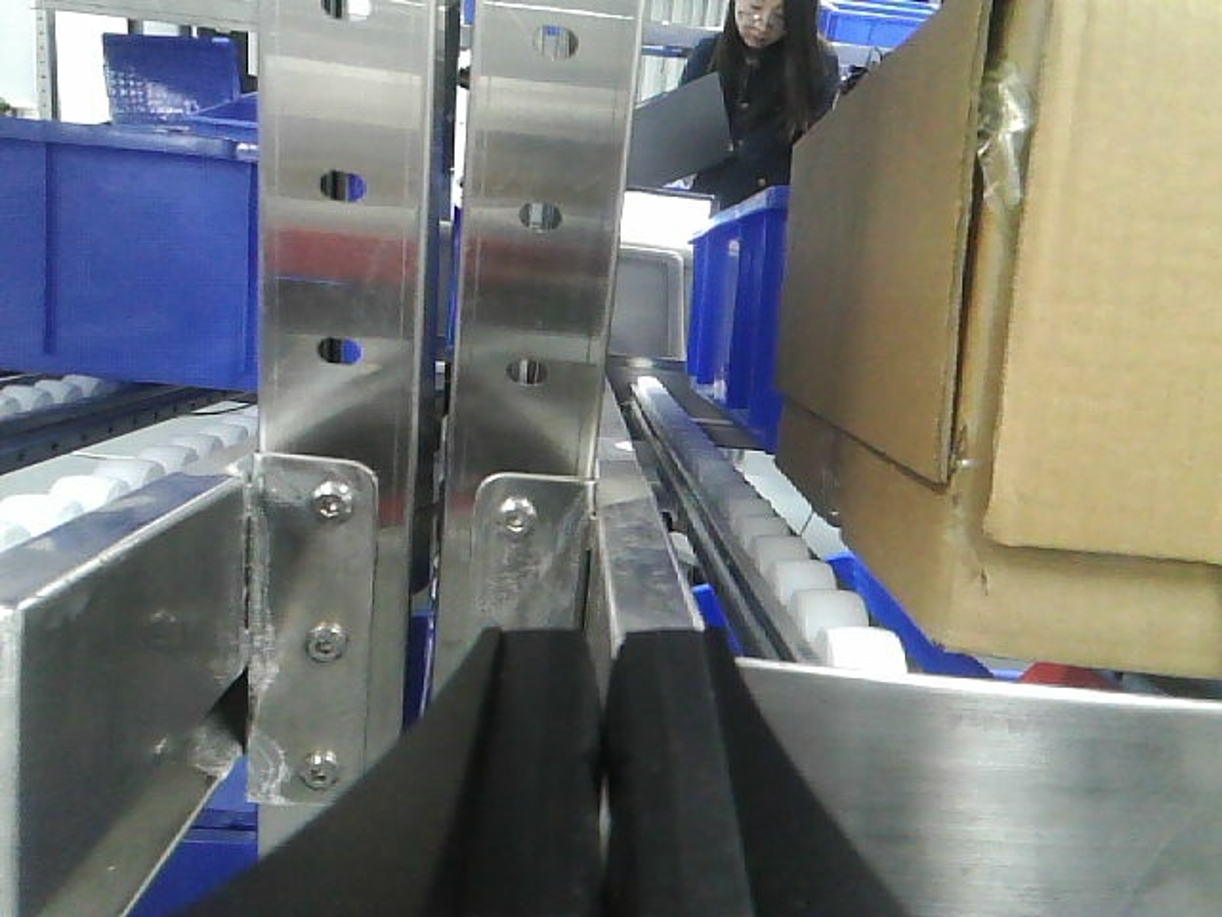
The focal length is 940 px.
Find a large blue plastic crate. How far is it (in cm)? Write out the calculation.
Pixel: (128, 228)
Edges: (128, 130), (128, 379)
Size in pixels = 379 - 130 = 249 px
Real size ≈ 17.3 cm
Depth = focal length · real size / size in pixels = 940 · 17.3 / 249 = 65.3 cm
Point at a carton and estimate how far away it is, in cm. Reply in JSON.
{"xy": [999, 362], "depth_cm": 27.6}
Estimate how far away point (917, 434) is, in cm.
32.2
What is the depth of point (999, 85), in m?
0.281
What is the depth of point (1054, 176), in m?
0.265
